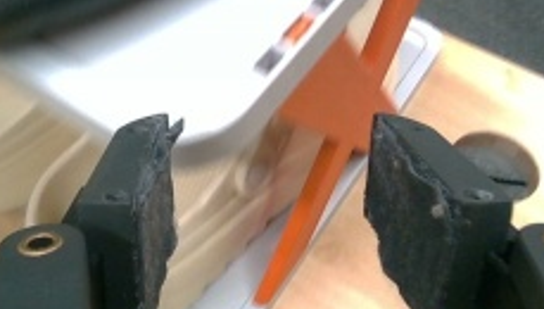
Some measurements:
Question: Is it the spot at pixel 478,234 or the spot at pixel 131,112 that's closer to the camera?
Answer: The spot at pixel 478,234.

Question: Is the spot at pixel 345,210 further away from the camera than the spot at pixel 388,1? Write 1 for yes and 0 for no.
Answer: 1

Question: depth from camera for the spot at pixel 473,269
Answer: 0.077 m.

Question: which is deeper the spot at pixel 502,34 or the spot at pixel 329,96
Answer: The spot at pixel 502,34.

Question: I'd like to know the distance between the spot at pixel 329,96 and the spot at pixel 131,112.
Answer: 0.090 m.

